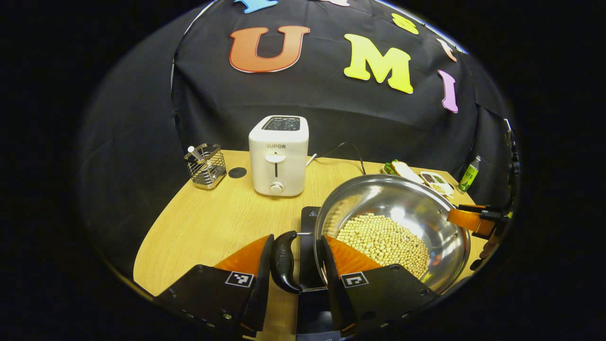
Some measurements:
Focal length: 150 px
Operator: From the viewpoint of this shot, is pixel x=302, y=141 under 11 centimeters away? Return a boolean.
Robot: false
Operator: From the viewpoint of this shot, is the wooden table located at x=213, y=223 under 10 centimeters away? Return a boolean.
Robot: false
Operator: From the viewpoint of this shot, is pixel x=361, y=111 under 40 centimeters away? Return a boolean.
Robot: false
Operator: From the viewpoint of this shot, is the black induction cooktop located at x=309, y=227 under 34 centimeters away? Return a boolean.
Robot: true
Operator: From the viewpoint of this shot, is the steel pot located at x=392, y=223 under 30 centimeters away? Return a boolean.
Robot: true
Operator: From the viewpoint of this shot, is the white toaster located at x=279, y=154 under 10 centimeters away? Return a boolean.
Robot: false
